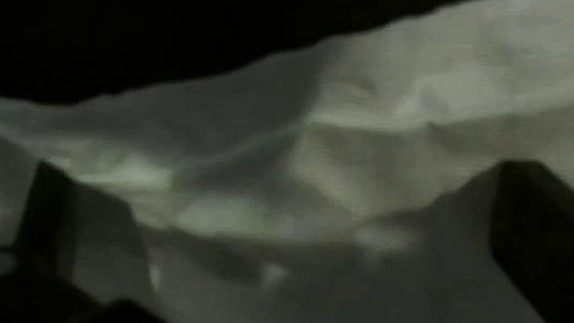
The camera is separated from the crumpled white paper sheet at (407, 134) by 15 centimetres.
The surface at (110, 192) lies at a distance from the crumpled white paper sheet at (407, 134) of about 6 centimetres.
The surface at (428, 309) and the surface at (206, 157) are 6 centimetres apart.
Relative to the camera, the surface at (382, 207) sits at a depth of 16 centimetres.
